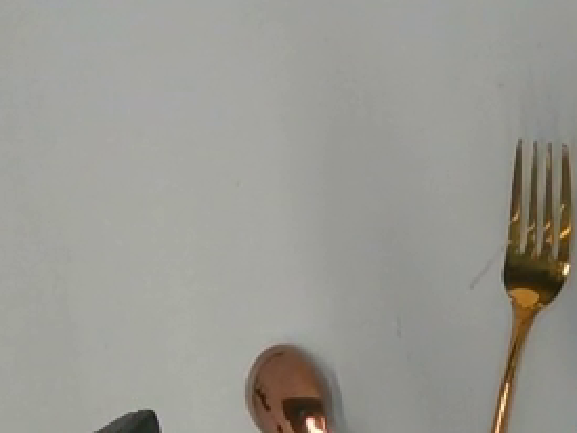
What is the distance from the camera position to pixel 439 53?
0.368 metres

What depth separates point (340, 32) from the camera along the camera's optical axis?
39.6 centimetres

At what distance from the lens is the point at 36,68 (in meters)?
0.501

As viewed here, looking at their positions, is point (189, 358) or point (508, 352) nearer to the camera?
point (508, 352)

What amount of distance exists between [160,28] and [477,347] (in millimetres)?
241

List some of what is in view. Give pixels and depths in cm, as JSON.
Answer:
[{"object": "copper spoon", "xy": [286, 398], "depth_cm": 37.3}, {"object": "gold fork", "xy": [533, 244], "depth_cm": 32.7}]

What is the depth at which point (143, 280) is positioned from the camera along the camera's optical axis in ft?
1.429

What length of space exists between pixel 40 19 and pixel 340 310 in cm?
26.0

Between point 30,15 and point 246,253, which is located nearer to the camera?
point 246,253

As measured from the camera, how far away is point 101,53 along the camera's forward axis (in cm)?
47.5

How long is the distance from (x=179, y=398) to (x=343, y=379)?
93 millimetres

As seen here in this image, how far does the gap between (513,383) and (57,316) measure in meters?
0.260

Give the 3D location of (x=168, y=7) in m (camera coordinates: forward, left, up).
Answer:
(0.455, 0.061, 0.107)

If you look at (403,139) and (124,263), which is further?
(124,263)

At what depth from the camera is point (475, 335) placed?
338 mm

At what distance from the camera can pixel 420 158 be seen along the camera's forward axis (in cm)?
36.4

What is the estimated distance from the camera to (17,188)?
1.624 feet

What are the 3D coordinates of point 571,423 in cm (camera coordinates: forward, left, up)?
(31.0, -11.3, -8.2)
